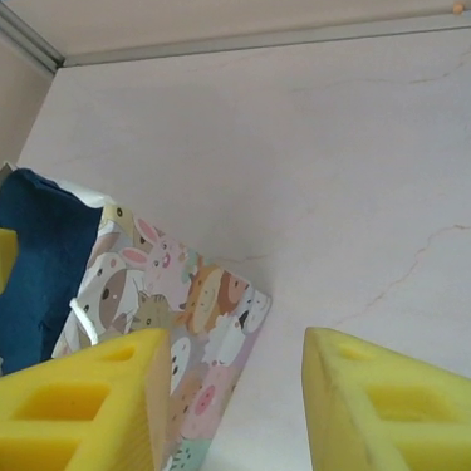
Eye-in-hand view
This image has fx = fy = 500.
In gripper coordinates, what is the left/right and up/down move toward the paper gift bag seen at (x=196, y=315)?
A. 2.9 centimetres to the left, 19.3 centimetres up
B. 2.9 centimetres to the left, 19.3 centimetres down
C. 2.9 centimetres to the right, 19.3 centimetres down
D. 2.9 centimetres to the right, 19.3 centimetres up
B. 2.9 centimetres to the left, 19.3 centimetres down
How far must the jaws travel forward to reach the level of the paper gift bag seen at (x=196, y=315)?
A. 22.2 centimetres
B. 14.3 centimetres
A. 22.2 centimetres
